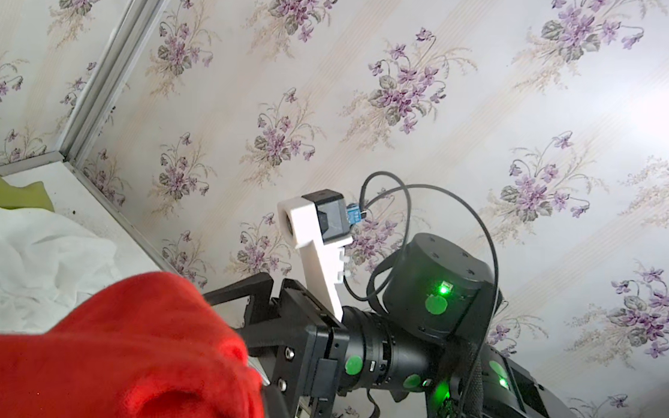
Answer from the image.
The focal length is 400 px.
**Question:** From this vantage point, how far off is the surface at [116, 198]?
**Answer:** 777 millimeters

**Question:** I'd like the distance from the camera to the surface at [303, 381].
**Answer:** 283 millimeters

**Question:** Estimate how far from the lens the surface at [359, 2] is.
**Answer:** 614 millimeters

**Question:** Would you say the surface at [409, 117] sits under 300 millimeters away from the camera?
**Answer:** Nope

